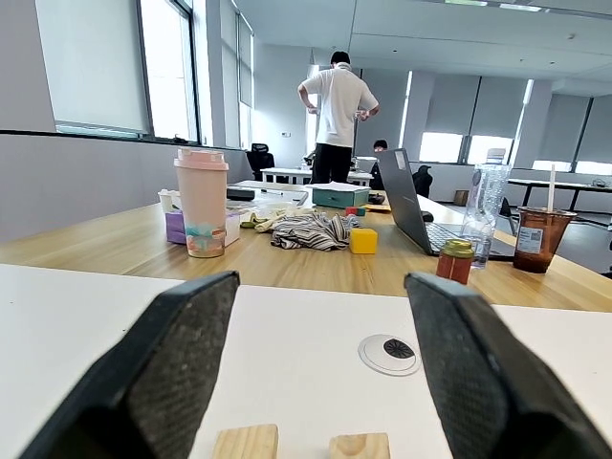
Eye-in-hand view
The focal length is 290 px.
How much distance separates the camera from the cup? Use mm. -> Around 500 mm.
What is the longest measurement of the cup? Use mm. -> Around 183 mm.
